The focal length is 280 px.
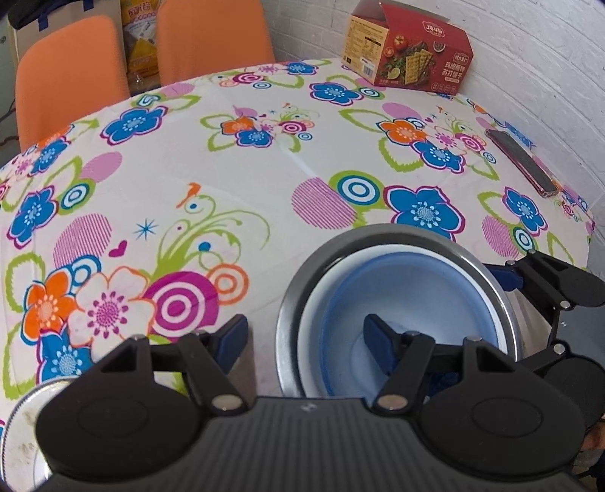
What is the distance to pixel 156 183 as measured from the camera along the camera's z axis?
220 mm

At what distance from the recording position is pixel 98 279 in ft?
0.526

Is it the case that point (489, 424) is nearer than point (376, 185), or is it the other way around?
point (489, 424)

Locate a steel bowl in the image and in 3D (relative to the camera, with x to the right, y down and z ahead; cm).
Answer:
(378, 235), at (3.5, -0.9, 14.5)

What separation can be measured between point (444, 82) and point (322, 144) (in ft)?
1.220

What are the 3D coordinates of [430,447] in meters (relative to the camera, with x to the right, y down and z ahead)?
(0.025, 0.041, 0.045)

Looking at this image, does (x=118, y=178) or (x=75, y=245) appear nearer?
(x=75, y=245)

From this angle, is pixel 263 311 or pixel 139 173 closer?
pixel 263 311

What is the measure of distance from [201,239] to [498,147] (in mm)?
466

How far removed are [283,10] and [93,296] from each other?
113.5 centimetres

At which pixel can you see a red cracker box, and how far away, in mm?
(407, 53), 369 mm

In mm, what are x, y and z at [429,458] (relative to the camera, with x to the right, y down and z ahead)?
(23, 41, 41)

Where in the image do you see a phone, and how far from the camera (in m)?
[522, 163], 0.348 m

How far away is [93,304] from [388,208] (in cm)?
24.8

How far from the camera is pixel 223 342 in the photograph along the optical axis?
0.106 meters

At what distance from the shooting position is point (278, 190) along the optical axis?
232mm

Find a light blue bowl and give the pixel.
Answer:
(408, 288)

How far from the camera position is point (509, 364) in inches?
2.60

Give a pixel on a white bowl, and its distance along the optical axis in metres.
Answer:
(314, 333), 0.118 metres

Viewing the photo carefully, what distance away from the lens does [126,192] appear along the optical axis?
0.209m

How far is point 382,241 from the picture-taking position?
0.147 meters

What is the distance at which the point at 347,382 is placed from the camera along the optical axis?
5.34 inches
